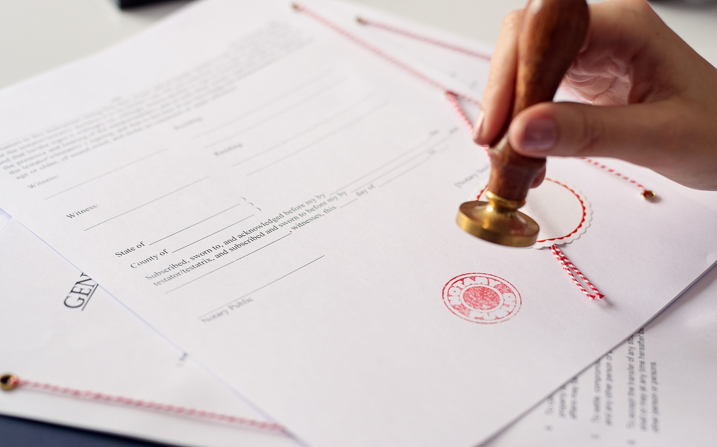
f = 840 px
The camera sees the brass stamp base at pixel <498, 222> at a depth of 32.2 cm.
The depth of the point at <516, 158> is 30.8 cm.
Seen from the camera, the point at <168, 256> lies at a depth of 35.7 cm.
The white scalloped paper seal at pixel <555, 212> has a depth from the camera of 38.9 cm.
